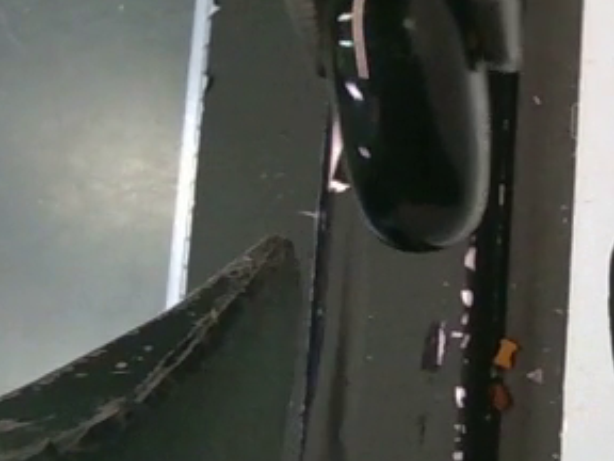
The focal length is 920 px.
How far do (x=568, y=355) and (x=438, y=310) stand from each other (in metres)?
0.048

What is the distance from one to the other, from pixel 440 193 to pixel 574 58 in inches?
7.21

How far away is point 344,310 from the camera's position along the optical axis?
338 mm

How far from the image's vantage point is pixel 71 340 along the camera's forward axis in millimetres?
407

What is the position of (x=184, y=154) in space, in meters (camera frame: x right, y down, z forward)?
(-0.048, -0.031, 0.382)

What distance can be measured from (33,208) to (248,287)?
32.2 cm

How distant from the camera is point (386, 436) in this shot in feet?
1.070

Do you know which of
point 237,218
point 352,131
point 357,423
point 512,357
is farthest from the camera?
point 237,218

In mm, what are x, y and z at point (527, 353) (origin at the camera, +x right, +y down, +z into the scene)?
(75, 41, 308)

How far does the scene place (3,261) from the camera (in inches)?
16.97

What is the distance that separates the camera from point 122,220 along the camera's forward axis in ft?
1.300

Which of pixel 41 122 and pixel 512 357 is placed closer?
pixel 512 357

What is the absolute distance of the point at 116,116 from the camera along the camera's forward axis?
40.2 centimetres

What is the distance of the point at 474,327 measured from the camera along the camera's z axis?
31.3 centimetres

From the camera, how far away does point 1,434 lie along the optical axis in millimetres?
82

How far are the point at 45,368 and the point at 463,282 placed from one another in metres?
0.193

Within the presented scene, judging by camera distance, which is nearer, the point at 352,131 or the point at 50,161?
the point at 352,131

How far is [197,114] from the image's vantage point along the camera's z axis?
0.379m

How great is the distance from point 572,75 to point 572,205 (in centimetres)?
4.5

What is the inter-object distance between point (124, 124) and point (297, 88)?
0.282ft

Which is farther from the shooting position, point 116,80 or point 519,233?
point 116,80

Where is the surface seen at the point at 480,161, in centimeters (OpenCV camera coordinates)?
(2.8, -1.1, 14.5)

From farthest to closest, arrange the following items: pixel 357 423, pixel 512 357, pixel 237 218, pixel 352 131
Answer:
1. pixel 237 218
2. pixel 357 423
3. pixel 512 357
4. pixel 352 131
